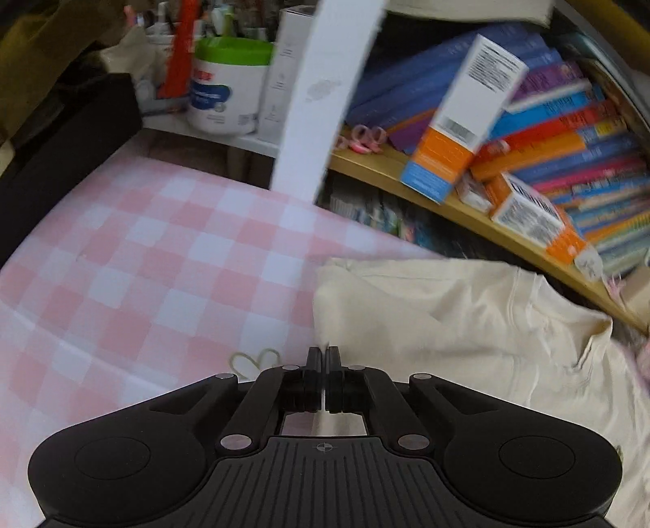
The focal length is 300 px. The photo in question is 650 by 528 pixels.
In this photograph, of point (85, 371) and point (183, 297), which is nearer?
point (85, 371)

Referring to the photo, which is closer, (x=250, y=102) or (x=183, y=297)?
(x=183, y=297)

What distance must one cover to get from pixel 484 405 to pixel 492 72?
20.8 cm

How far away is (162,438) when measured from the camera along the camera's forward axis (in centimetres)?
5.5

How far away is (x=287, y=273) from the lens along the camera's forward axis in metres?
0.195

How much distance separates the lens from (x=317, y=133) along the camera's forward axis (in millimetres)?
205

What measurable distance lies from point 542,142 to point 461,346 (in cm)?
23.4

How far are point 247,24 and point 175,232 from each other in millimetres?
296

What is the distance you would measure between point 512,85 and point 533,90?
9.5 centimetres

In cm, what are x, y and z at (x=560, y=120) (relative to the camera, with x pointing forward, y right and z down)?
(20.8, 24.1, -16.3)

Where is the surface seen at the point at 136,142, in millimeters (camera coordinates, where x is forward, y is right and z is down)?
(240, -194, -138)

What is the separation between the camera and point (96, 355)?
4.77 inches

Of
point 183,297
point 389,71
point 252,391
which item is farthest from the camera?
point 389,71

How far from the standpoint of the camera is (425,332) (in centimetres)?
18.3

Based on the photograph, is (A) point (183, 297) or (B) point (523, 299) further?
(B) point (523, 299)

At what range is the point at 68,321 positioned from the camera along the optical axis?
124mm

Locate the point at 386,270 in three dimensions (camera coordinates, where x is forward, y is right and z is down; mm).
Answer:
(212, 42, -6)

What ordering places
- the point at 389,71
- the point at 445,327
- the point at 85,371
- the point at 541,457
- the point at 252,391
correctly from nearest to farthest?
the point at 541,457 → the point at 252,391 → the point at 85,371 → the point at 445,327 → the point at 389,71

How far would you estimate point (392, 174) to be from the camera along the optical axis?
239 mm

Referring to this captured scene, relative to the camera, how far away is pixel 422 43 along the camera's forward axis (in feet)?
0.671

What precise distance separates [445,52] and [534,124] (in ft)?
0.383

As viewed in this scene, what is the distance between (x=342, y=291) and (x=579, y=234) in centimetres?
29.5

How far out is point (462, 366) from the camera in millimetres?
171
